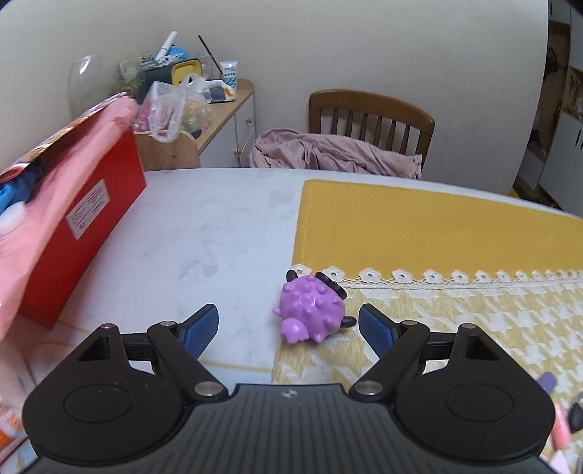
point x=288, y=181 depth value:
39.1 cm
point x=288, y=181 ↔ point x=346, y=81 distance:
70.0 cm
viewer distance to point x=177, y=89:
40.2 cm
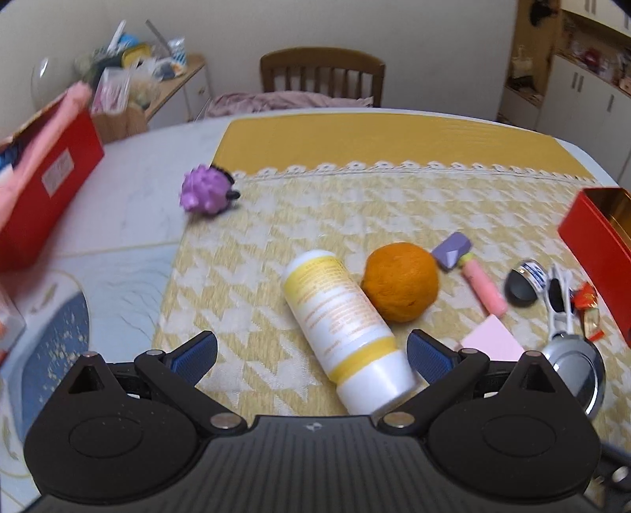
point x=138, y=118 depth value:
44.5 cm
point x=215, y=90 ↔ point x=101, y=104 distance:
68.5 cm
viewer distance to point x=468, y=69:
92.5 cm
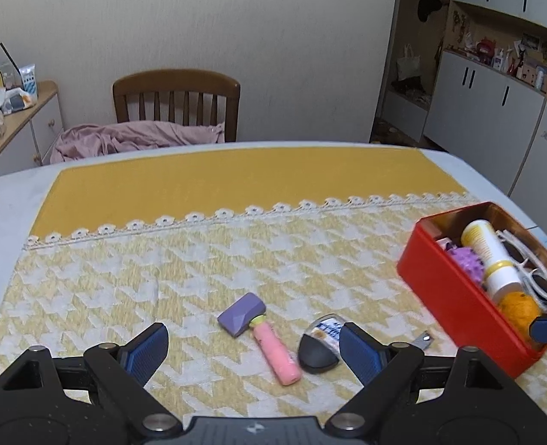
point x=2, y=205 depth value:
35.6 cm
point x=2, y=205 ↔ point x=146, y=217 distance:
26.0 cm
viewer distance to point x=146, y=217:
35.6 cm
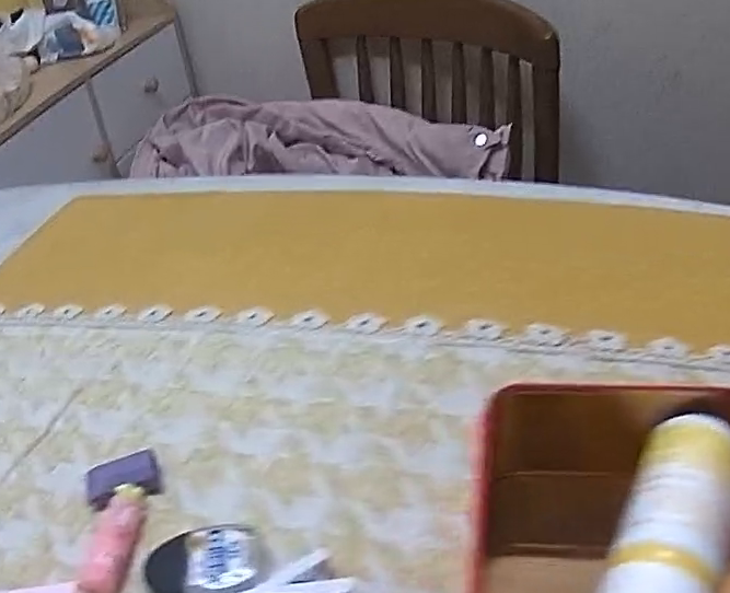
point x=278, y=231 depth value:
59.2 cm
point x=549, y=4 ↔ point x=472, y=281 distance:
80.7 cm
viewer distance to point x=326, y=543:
34.6 cm
